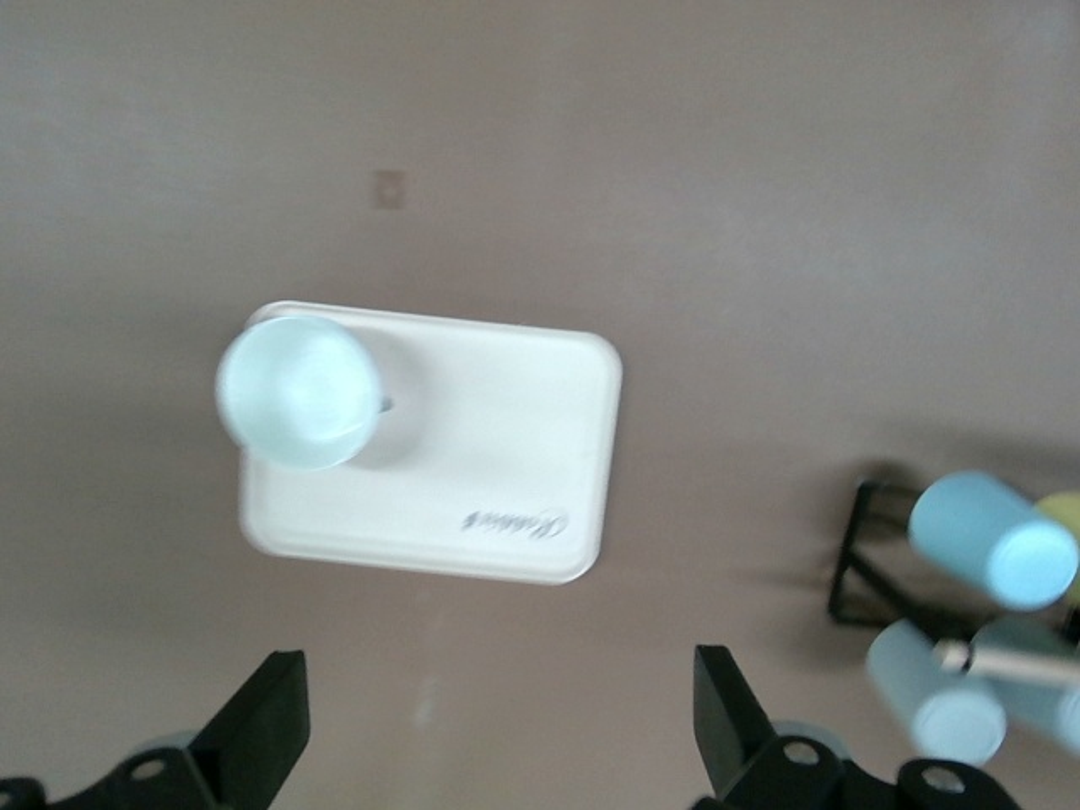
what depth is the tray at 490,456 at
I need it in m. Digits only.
0.559
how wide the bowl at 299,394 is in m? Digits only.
0.125
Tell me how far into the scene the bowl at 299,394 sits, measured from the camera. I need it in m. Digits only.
0.532
